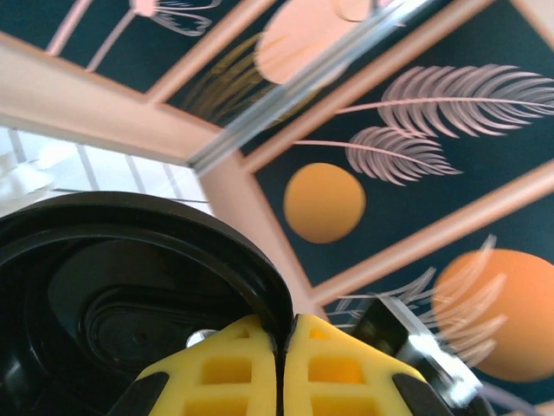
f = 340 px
Please tell me the depth of the black lid at (x=130, y=251) as seen from the camera. In inches, please. No need to be exact. Digits only. 4
Distance of the spot at (x=338, y=83) from camera < 47 inches? Answer yes or no. Yes.
The spot at (x=17, y=34) — depth? In inches, please. No need to be exact. Digits only. 16
Camera distance of the spot at (x=428, y=199)? In inches, please. No need to be exact. Digits only. 26
Give me the range from the camera to the spot at (x=505, y=227). In inches, please. No need to be exact. Digits only. 24
Give the 3D distance separating the spot at (x=168, y=16) and the black lid at (x=130, y=251). In inches, please. No need to be exact. Digits only. 20
